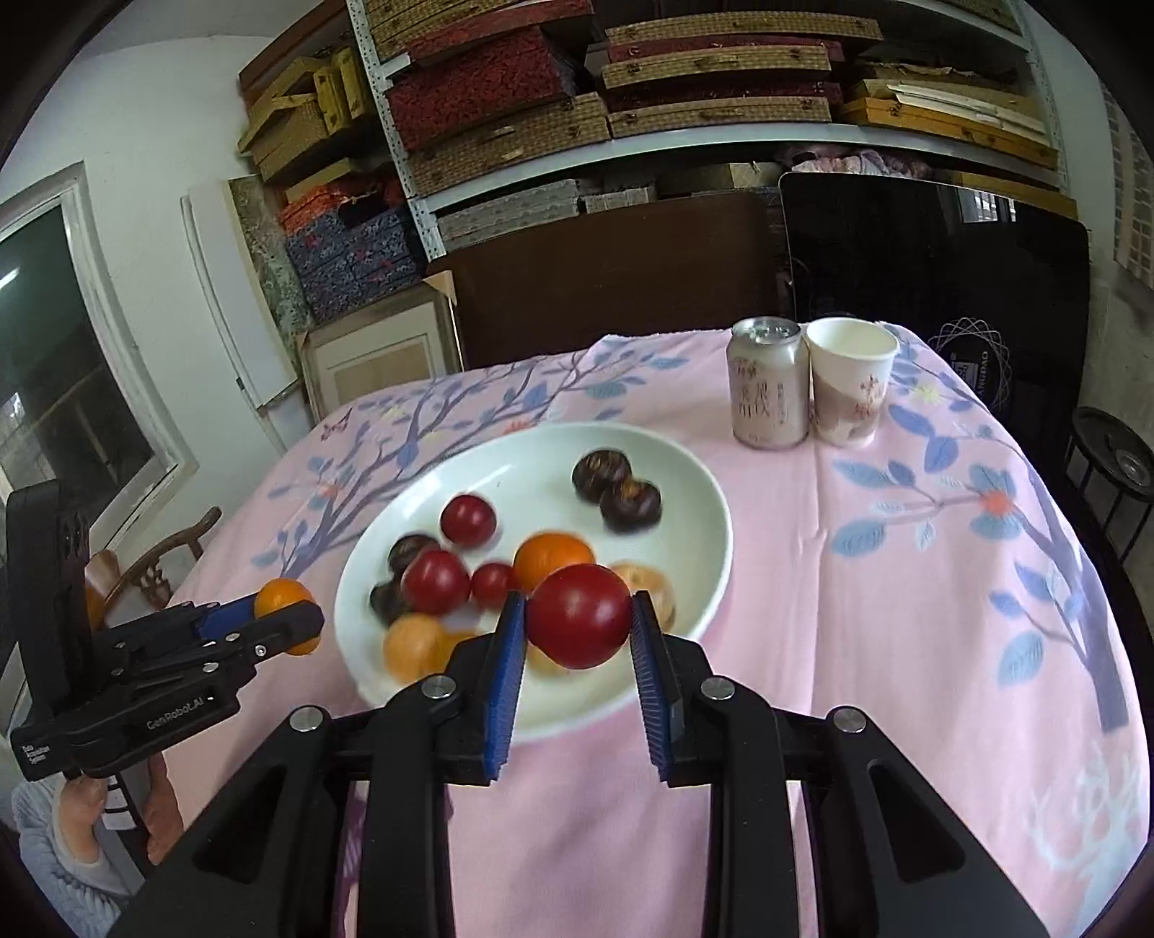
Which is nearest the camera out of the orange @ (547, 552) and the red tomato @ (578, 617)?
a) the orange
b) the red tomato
b)
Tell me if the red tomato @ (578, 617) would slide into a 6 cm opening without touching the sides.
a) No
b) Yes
b)
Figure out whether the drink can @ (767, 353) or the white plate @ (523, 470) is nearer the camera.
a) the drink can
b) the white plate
a)
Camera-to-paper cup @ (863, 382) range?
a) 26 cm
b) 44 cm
a)
